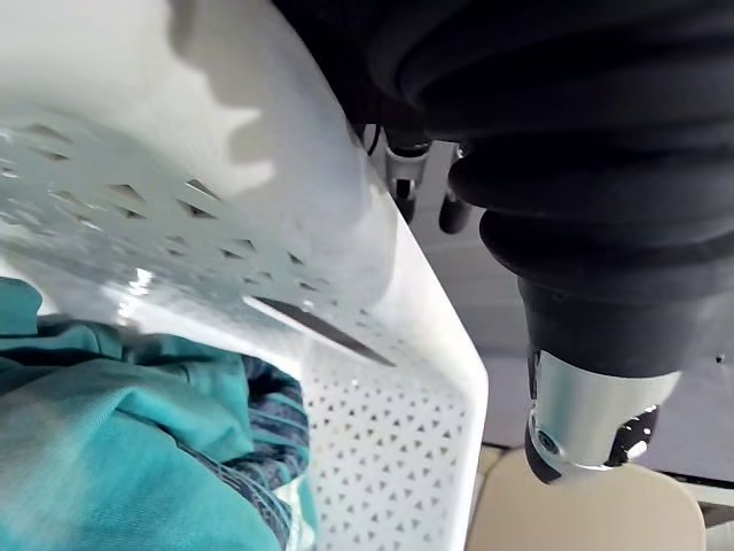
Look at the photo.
Are the camera and pixel [147, 227] separated by more than 15 cm? Answer: No.
Would you say pixel [156, 178] lies more than 12 cm from where the camera is? Answer: No.
Give an estimate of the distance between pixel [399, 266] and pixel [326, 215]. Answer: 3.9 cm.
depth of pixel [619, 194] Answer: 4.6 cm.
I need to know: is pixel [360, 202] nearer the camera than pixel [399, 266] is? Answer: Yes.
